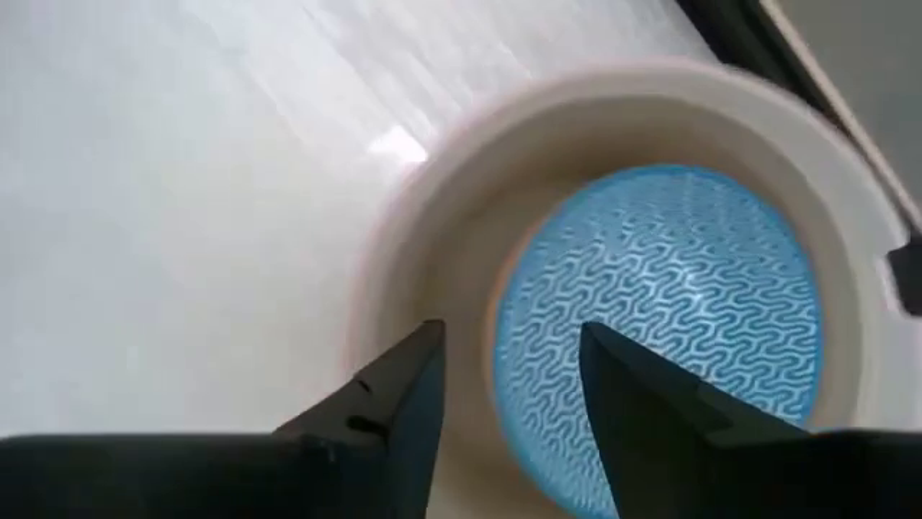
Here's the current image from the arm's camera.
The grey-beige bowl @ x=633, y=123 has a depth from the camera of 168 millimeters.
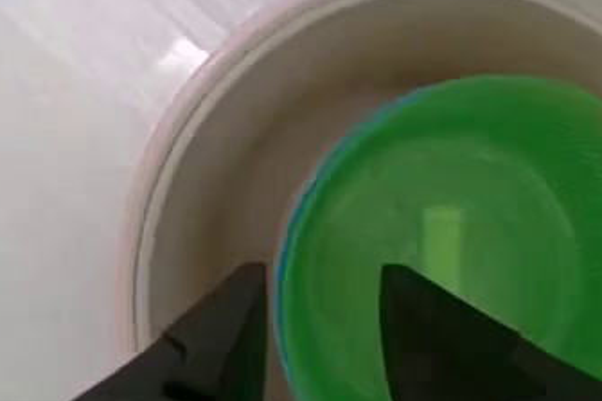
The grey-beige bowl @ x=225, y=169 has a depth from the camera of 193 millimeters.
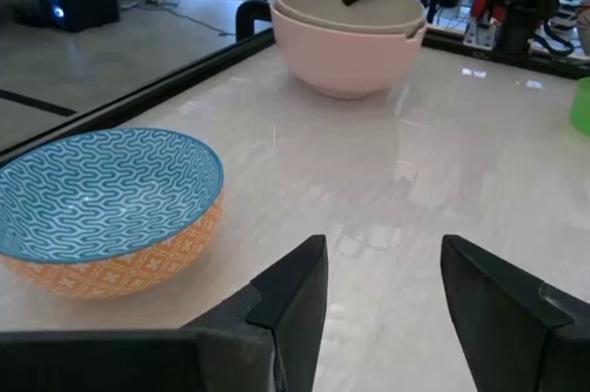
The blue bowl @ x=100, y=209 has a depth from the camera of 245 millimeters.
